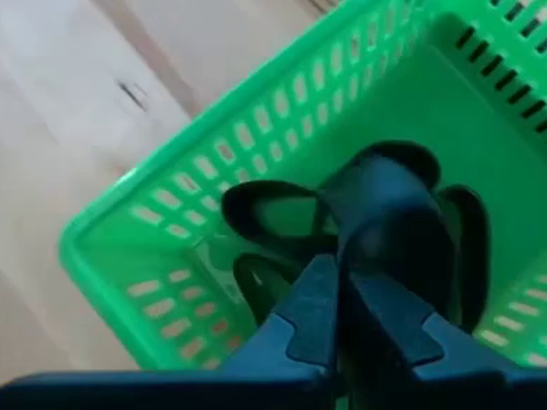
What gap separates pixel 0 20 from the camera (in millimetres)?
183

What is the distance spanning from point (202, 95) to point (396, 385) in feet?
0.449

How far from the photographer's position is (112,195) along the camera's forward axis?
11.2 cm

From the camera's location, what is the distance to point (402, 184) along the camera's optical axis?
121 millimetres

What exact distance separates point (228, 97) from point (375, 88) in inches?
2.84

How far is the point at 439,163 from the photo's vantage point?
0.162m

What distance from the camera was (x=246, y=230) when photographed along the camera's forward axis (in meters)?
0.147

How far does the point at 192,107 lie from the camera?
0.174 m

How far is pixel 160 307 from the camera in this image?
0.408 feet

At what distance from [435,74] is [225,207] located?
9.2 centimetres

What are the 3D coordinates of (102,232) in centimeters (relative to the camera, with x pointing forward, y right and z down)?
(11.6, -4.2, 0.7)

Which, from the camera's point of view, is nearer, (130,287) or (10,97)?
(130,287)

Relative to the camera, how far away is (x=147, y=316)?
4.58 inches

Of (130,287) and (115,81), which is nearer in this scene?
(130,287)

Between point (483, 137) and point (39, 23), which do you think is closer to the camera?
point (483, 137)

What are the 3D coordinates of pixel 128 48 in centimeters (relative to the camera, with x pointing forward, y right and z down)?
(17.9, -5.6, -6.1)

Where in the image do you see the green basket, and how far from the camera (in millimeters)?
[516,128], 160 millimeters

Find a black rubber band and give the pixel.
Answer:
[389, 203]
